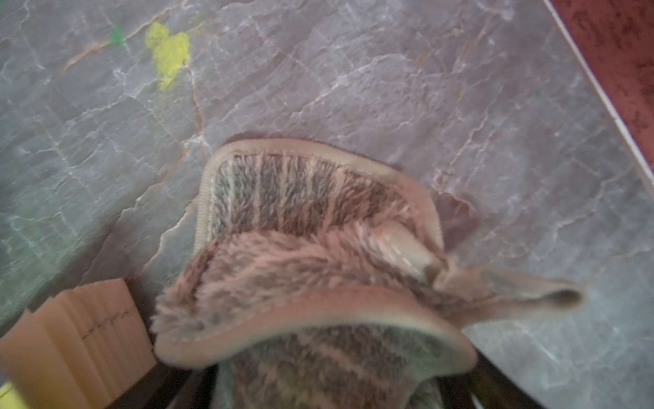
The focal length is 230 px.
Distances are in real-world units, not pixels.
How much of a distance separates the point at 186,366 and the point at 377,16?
0.501ft

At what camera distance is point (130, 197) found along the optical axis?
0.360 ft

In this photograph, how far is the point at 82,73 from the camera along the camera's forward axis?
117 millimetres

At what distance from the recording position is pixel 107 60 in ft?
0.38

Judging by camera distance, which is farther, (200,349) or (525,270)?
(525,270)

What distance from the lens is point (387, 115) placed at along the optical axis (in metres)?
0.11

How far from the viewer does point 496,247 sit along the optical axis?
102 millimetres

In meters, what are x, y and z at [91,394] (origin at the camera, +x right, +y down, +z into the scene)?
(-0.073, 0.057, 0.073)

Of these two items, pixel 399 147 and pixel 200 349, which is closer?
pixel 200 349

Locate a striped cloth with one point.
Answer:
(311, 248)

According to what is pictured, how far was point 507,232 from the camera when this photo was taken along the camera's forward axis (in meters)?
0.10

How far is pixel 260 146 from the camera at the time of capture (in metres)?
0.11

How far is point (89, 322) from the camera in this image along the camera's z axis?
0.264 feet

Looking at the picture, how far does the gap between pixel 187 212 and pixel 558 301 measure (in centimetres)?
16.9

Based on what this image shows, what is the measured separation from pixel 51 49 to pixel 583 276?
27.5cm

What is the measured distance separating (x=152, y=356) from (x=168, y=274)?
0.03 meters

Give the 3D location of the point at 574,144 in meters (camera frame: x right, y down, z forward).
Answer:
(0.116, -0.024, 0.105)

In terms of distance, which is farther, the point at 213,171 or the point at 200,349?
the point at 213,171
